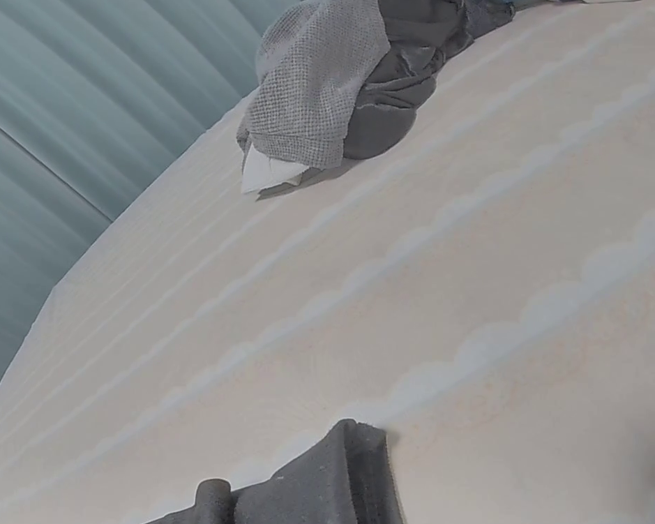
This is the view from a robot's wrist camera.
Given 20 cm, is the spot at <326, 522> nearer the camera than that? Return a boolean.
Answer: true
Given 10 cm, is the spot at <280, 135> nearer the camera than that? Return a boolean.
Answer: false
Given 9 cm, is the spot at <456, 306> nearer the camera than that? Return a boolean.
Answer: false
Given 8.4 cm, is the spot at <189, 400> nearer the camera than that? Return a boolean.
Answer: false
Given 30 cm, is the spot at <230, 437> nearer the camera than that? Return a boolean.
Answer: true
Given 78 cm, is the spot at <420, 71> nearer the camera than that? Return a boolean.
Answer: true
